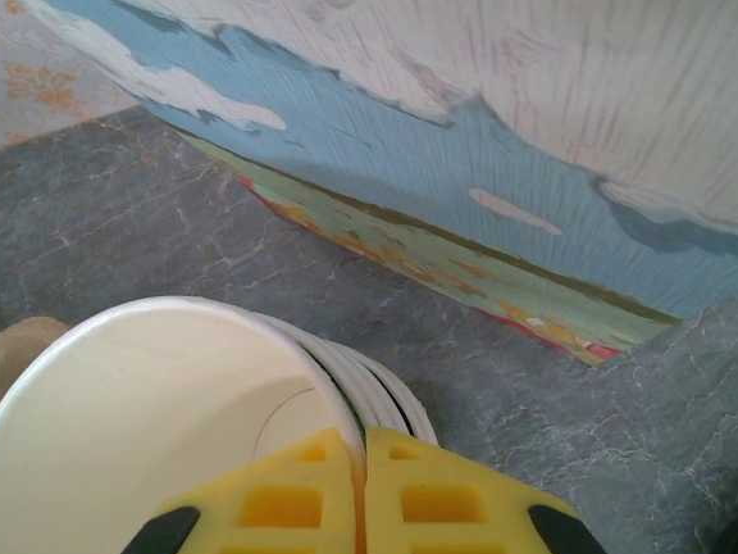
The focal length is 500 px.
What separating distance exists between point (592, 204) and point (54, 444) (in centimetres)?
12.4

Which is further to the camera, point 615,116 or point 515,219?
point 515,219

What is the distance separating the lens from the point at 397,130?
99 mm

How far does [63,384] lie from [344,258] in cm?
20.7

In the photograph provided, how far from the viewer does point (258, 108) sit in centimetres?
13.0

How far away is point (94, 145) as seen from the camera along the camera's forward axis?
390 millimetres

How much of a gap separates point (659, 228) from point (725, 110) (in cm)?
3.3

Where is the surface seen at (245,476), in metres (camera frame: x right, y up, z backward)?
(-0.018, -0.028, -0.072)

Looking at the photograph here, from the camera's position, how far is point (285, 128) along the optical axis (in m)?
0.134

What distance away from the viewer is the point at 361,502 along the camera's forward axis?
7.1 centimetres

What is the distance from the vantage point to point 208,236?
33.8cm

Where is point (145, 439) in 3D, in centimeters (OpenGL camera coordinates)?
(-5.9, -4.3, -13.2)

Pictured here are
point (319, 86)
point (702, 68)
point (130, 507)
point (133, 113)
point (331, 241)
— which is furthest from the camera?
point (133, 113)

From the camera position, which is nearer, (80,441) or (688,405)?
(80,441)

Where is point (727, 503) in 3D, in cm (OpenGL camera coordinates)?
(16.0, -10.1, -22.7)

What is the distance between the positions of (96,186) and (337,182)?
0.992ft

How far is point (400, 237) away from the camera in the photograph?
18.6 cm

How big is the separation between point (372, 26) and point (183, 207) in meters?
0.309

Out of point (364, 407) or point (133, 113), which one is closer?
point (364, 407)

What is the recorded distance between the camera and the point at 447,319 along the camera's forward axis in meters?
0.281

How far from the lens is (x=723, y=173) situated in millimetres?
61

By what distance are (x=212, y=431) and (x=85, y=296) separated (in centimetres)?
26.0

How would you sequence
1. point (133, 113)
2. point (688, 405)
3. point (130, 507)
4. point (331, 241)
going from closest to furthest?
point (130, 507)
point (688, 405)
point (331, 241)
point (133, 113)
